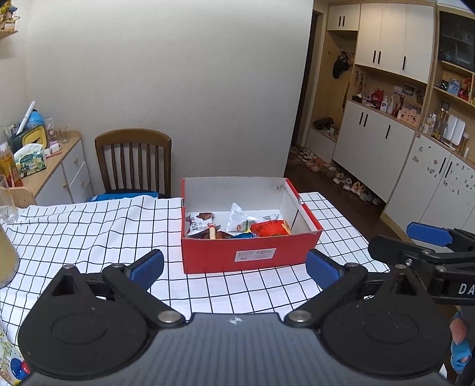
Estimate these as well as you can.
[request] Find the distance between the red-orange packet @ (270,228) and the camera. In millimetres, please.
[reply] 490 millimetres
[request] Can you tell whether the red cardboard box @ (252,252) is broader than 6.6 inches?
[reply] yep
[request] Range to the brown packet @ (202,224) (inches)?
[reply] 19.6 inches
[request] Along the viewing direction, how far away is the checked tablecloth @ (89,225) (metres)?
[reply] 0.493 metres
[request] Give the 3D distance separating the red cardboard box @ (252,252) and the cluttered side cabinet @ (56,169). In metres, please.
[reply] 0.848 metres
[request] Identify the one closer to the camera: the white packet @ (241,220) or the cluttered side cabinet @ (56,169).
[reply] the white packet
